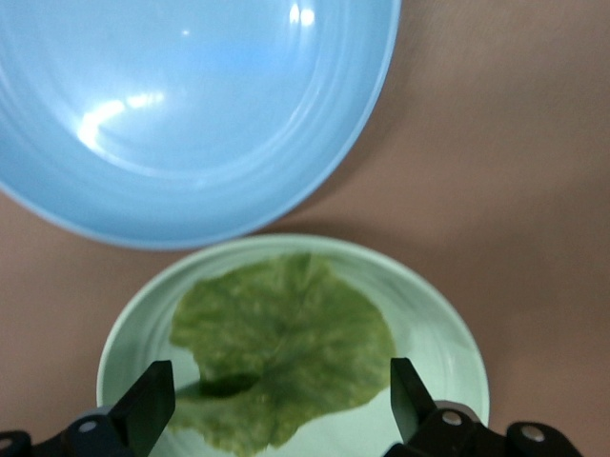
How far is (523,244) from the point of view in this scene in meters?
0.187

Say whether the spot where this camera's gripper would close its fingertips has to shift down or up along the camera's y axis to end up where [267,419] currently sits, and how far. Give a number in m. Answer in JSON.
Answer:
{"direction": "down", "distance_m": 0.040}

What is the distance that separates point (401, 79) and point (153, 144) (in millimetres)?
120

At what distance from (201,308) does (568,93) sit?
20.4 cm

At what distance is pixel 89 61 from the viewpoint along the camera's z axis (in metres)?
0.166

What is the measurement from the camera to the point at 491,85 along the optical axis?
0.550 ft

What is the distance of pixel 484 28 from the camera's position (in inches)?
6.36

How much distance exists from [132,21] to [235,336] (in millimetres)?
157

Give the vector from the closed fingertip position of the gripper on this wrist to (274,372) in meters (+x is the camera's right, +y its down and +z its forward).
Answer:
(-0.007, 0.017, 0.034)

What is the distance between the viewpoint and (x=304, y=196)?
15.6cm

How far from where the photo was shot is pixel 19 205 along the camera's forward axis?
7.49 inches

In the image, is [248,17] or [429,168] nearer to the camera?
[248,17]

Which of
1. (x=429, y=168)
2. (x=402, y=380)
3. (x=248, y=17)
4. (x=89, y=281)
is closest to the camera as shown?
(x=402, y=380)

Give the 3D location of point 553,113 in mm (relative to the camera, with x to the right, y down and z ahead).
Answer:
(114, -54, 170)

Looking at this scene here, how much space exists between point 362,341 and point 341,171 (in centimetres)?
8.9

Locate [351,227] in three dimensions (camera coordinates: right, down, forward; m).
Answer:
(0.022, -0.001, 0.188)

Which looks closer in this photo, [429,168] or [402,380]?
[402,380]

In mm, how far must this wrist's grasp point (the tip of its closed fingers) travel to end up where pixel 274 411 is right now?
50

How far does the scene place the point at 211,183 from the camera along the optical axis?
176 millimetres

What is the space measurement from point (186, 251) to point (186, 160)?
0.048 meters

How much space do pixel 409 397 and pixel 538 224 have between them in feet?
0.391

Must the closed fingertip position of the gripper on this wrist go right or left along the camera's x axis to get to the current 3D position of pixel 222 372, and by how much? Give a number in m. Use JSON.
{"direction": "left", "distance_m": 0.035}

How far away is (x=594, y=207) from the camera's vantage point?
0.593 feet

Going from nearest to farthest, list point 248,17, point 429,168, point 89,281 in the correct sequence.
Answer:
point 248,17, point 429,168, point 89,281

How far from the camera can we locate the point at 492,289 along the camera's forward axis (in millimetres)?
194

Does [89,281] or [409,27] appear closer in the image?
[409,27]

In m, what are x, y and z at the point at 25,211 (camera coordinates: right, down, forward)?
(-0.148, -0.010, 0.191)
